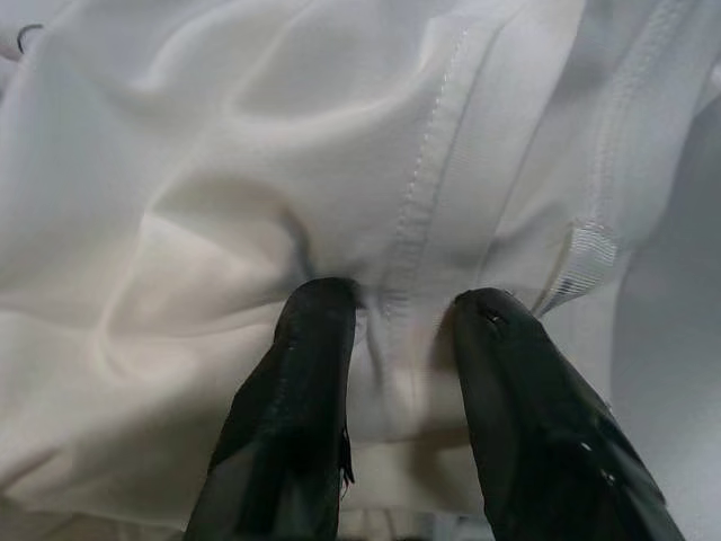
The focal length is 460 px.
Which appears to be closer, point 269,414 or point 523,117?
point 269,414

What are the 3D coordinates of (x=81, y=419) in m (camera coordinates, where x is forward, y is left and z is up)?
(0.085, 0.053, -0.027)

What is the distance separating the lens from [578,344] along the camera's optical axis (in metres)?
0.108

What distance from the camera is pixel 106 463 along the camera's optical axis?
0.085 m

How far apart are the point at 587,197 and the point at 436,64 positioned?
0.042 meters

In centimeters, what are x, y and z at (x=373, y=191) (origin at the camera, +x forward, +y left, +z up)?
(8.6, -0.2, 1.6)

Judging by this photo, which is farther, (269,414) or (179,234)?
(179,234)

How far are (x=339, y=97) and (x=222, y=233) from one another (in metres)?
0.035

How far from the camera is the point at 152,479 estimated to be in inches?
3.30

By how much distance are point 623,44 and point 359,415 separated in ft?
0.315

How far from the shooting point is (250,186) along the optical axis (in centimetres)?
8.8

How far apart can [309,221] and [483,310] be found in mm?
38

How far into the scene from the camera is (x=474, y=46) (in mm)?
88

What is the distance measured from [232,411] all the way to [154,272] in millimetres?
38

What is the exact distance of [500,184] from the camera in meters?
0.089

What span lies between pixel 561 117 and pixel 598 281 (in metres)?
0.038

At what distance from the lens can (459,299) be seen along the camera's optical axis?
3.78 inches

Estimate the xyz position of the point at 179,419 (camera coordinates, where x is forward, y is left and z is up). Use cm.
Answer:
(8.5, 3.4, -2.7)

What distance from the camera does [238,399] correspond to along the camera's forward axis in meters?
0.068

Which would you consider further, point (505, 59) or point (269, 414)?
point (505, 59)

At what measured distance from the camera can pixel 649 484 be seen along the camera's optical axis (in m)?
0.061
